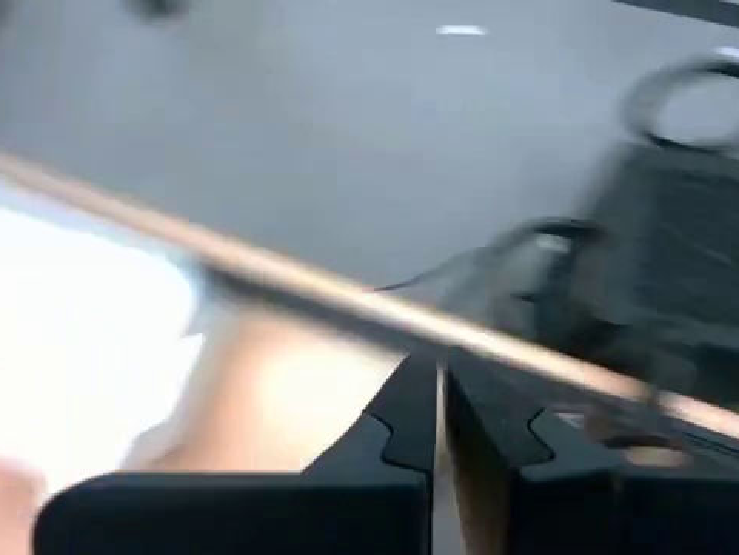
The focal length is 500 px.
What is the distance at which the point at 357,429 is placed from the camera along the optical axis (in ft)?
0.226

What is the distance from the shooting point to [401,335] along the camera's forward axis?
1.075ft

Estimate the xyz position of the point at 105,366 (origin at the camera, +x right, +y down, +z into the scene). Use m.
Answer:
(-0.160, 0.054, 0.306)

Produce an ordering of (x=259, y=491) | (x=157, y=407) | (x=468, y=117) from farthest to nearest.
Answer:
1. (x=468, y=117)
2. (x=157, y=407)
3. (x=259, y=491)

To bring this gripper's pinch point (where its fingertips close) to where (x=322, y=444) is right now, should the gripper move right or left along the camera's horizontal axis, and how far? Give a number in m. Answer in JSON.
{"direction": "left", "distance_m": 0.046}

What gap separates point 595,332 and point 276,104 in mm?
753

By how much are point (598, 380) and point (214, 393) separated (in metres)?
0.256

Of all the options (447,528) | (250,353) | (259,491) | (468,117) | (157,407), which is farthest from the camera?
(468,117)

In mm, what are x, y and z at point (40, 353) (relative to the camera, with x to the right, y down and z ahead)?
(-206, 48, 318)

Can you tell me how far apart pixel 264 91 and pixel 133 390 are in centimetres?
74.3

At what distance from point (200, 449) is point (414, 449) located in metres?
0.320

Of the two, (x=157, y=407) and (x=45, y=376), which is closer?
(x=157, y=407)

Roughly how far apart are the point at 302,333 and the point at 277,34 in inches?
30.56

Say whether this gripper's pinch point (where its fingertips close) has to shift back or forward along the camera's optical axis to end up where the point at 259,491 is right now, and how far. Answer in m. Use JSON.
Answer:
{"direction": "back", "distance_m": 0.073}

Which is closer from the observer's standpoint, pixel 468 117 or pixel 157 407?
pixel 157 407

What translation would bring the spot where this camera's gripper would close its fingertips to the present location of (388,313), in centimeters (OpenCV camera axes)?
(-0.2, 0.5, 22.0)

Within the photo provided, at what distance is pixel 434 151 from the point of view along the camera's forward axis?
0.840 metres

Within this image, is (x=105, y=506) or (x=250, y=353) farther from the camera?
(x=250, y=353)

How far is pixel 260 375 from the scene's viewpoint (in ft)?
1.143

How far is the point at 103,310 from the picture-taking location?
31.6 cm

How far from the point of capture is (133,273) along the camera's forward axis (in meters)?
0.313

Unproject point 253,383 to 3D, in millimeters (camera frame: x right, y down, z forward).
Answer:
(-80, 73, 348)

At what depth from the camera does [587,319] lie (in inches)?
12.65

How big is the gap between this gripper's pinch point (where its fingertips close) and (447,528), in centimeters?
24.5

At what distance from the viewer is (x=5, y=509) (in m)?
0.352

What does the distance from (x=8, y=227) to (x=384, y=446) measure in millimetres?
375

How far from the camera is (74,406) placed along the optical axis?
0.308 metres
